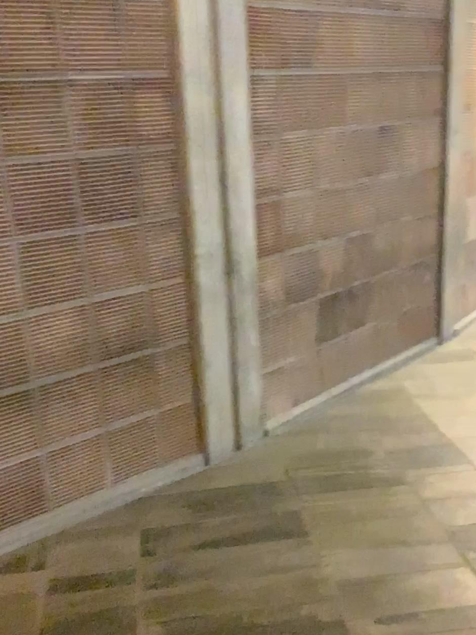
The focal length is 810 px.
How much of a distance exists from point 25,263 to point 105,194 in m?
0.38

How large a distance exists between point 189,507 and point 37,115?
59.3 inches

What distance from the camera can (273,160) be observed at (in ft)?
11.3

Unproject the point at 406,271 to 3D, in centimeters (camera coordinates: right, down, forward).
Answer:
(92, -25, 445)

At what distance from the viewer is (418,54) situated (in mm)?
4210

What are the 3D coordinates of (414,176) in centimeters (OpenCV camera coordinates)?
(94, -75, 435)

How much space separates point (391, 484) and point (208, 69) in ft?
5.70

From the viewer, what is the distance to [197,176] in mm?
3128

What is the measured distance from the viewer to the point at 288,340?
3.68 m

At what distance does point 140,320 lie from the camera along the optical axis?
10.1 ft

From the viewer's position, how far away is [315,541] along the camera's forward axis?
2.77 m

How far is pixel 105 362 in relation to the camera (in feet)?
9.86

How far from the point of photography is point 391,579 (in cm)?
252

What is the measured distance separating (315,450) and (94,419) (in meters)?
1.01

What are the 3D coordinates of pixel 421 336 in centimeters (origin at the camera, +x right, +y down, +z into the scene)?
(107, 11, 472)

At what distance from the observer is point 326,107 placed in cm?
365
